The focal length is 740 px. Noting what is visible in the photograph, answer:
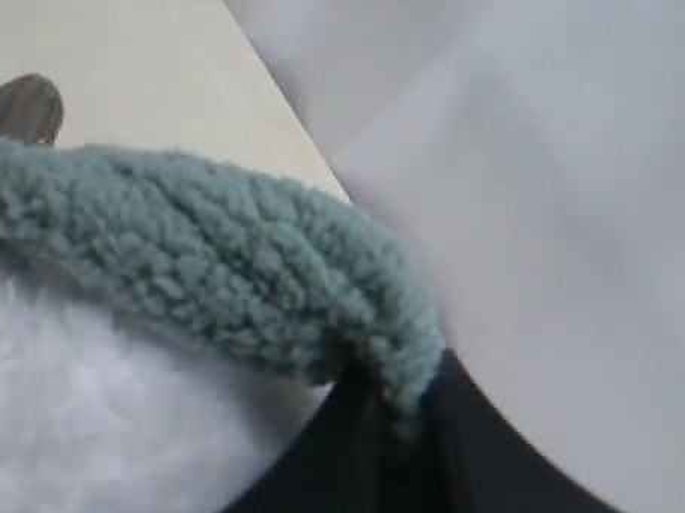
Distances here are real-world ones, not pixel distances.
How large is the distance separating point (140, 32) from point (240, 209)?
34.0 centimetres

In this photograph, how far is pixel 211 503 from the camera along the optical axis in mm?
116

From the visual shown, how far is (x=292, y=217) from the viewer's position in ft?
0.379

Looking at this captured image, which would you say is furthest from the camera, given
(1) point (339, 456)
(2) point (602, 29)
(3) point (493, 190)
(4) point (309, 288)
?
(3) point (493, 190)

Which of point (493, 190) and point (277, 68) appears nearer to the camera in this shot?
point (493, 190)

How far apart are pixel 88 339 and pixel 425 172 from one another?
31.3 cm

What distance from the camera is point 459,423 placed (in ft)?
0.298

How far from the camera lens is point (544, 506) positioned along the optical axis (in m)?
0.071

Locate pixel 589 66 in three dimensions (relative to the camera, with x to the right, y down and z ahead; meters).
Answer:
(0.110, -0.085, 0.327)

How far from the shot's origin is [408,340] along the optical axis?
0.107 metres

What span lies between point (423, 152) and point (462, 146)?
0.027 metres

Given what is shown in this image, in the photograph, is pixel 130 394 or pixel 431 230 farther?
pixel 431 230

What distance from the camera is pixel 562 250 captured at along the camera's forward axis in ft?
1.209

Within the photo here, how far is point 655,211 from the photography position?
0.329m

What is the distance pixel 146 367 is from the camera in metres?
0.118

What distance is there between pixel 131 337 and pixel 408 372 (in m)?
0.044

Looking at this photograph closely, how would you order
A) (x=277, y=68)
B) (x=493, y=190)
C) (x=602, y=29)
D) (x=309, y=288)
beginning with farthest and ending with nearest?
(x=277, y=68) > (x=493, y=190) > (x=602, y=29) > (x=309, y=288)

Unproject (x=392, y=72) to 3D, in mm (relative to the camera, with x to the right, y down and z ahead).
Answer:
(27, -101, 404)

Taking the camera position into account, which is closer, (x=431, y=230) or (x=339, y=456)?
(x=339, y=456)

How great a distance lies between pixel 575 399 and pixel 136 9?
325mm

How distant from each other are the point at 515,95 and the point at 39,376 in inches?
11.47

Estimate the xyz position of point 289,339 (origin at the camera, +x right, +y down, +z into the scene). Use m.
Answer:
(-0.008, 0.013, 0.115)

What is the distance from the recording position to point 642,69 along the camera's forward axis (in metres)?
0.311
